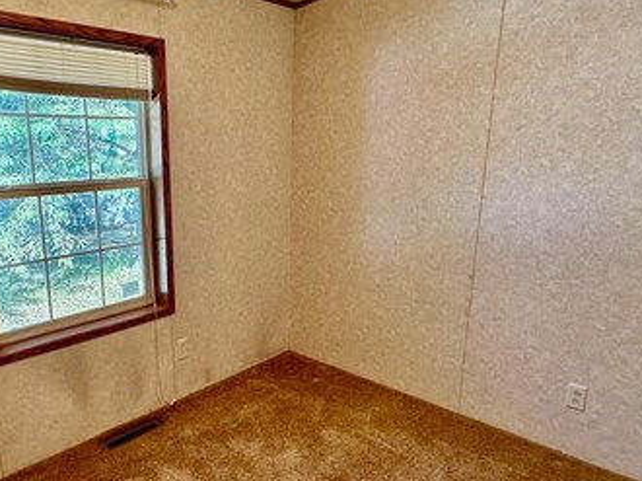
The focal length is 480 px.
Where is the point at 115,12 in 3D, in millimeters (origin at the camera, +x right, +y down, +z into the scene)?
(-935, -1010, 2045)

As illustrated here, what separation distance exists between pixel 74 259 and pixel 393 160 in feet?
5.62

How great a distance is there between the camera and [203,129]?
247 centimetres

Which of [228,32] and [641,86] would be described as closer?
[641,86]

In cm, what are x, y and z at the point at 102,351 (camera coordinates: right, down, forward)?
(-107, 54, 212)

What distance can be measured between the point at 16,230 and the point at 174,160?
82cm

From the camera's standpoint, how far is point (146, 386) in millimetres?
2349

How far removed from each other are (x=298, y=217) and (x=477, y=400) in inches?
57.9

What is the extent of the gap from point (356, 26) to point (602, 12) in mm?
1135

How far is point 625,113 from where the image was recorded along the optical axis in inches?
79.7

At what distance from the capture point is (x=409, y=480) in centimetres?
206

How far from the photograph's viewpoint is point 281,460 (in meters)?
2.12

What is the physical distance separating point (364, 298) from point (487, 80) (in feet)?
4.23

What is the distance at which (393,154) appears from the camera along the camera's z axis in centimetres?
266

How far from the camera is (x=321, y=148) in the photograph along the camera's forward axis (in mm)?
2947

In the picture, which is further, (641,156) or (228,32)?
(228,32)

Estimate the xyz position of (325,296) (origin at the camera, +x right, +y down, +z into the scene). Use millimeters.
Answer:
(-9, 369, 3060)

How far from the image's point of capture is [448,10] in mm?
2396

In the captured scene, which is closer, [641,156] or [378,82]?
[641,156]

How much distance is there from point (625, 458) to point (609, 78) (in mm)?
1530

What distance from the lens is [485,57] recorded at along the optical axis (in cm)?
233
